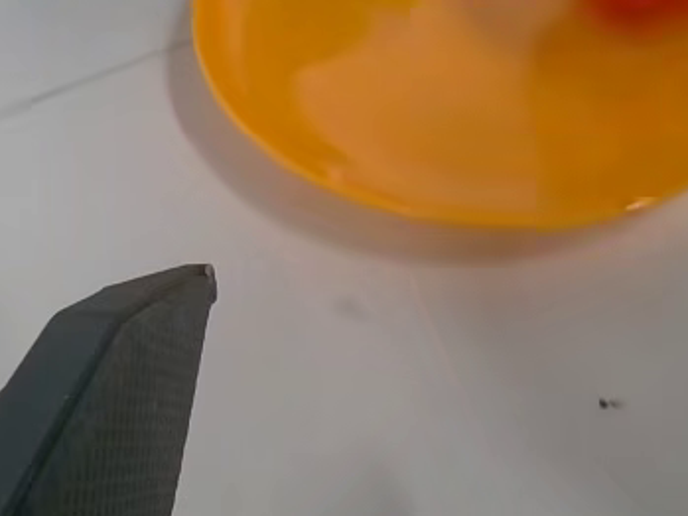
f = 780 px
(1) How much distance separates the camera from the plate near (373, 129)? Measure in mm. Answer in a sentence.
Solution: From where the picture was taken, the plate near (373, 129) is about 240 millimeters away.
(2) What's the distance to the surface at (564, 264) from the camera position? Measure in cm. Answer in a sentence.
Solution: Along the camera's viewing axis, the surface at (564, 264) is 21.1 centimeters out.
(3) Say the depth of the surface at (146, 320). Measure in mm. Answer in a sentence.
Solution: The estimated depth of the surface at (146, 320) from the camera is 82 millimeters.
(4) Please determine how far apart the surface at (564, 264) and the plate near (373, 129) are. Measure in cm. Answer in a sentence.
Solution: Taking depth into account, the surface at (564, 264) and the plate near (373, 129) are 7.3 centimeters apart.
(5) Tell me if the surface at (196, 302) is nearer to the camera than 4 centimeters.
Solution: no
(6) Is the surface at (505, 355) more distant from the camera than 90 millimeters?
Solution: yes
